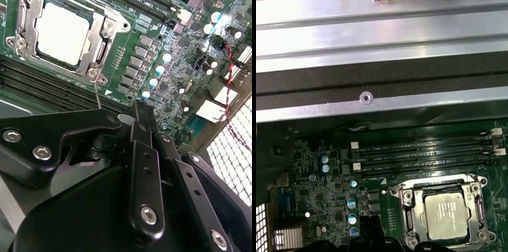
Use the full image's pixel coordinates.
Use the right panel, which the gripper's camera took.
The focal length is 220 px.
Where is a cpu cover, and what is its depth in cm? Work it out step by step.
Pixel: (415, 212)
Opposite edges: (400, 220), (484, 209)
Span in pixels = √((484 - 400)² + (220 - 209)²) = 85 px
Physical span ≈ 8.5 cm
Distance from the camera = focal length · physical span / span in pixels = 220 · 8.5 / 85 = 22.0 cm
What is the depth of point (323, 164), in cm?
22.4
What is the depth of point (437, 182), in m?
0.22
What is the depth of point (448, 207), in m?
0.21
